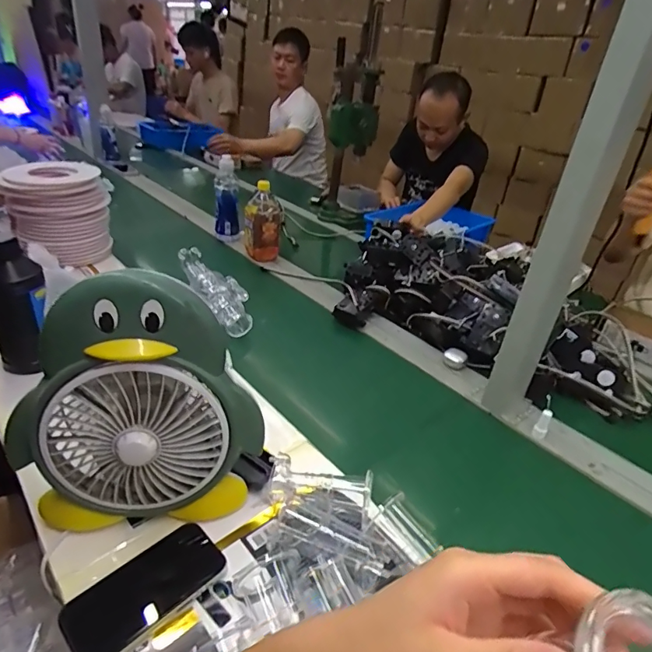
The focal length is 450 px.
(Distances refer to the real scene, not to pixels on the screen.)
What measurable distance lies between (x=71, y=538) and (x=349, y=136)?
134.7 cm

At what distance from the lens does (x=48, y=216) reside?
100.7 centimetres

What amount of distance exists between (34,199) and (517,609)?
1128 millimetres

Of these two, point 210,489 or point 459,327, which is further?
point 459,327

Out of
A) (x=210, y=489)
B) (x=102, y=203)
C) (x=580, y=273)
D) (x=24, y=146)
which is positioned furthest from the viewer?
(x=24, y=146)

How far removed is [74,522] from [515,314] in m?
0.652

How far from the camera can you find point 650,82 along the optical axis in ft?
1.752

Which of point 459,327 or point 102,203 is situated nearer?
point 459,327

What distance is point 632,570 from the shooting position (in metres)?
0.759

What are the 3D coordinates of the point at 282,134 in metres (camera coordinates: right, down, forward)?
(-0.201, -0.873, 2.050)

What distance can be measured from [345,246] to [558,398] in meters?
0.885

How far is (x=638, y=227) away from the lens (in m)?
1.019

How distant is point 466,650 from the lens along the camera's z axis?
0.189m

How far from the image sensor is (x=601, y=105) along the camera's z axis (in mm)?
535

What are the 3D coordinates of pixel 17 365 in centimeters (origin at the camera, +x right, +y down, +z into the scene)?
(-48.8, 6.2, 71.0)

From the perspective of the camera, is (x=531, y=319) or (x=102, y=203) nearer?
(x=531, y=319)

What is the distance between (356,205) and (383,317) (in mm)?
721

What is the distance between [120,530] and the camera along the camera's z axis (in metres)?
0.512

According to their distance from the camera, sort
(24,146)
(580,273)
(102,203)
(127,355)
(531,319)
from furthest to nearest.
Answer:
(24,146)
(580,273)
(102,203)
(531,319)
(127,355)

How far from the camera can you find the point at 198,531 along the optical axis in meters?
0.527

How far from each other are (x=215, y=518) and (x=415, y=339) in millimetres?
549

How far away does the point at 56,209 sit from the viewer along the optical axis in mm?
1003

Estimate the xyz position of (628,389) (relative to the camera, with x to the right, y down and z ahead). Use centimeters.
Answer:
(58.0, 12.2, 86.1)
